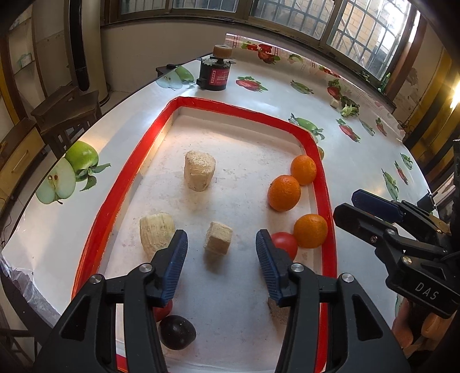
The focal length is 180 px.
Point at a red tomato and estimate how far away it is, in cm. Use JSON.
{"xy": [283, 240], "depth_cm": 13.5}
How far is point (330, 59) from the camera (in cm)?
81.6
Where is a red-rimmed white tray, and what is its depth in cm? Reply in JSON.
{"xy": [95, 258], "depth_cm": 10.4}
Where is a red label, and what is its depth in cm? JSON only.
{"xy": [219, 75], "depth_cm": 28.1}
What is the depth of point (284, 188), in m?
0.16
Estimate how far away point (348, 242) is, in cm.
17.4
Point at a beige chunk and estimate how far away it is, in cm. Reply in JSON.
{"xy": [200, 165], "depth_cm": 15.7}
